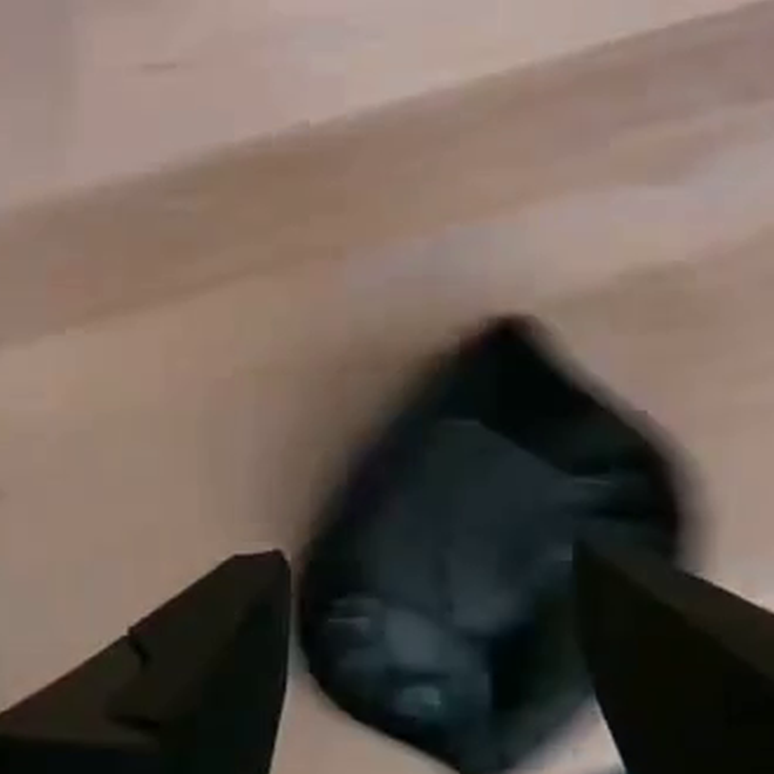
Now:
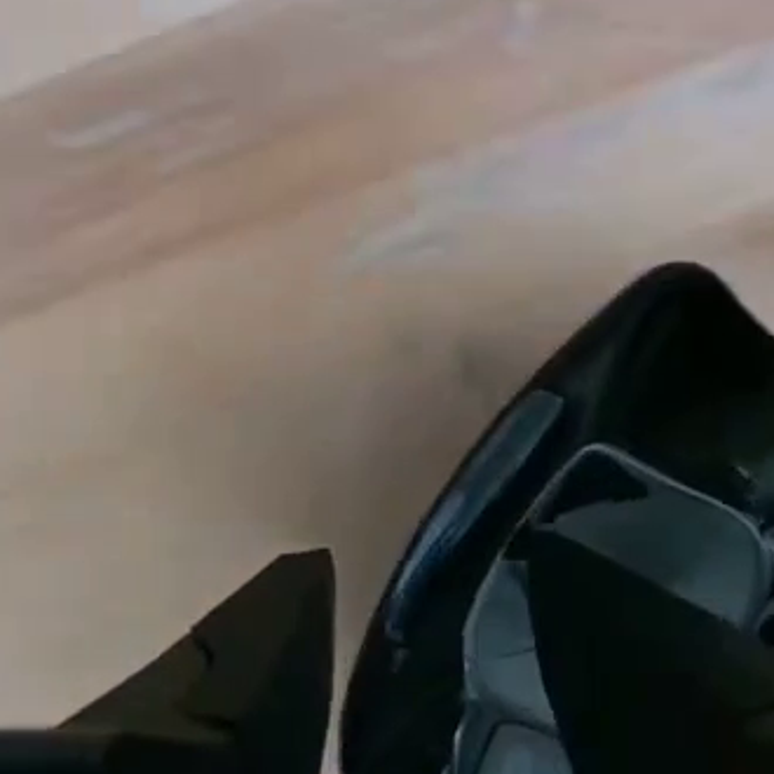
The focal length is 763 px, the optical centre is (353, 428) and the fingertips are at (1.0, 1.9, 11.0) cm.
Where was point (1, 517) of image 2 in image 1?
[85, 454]
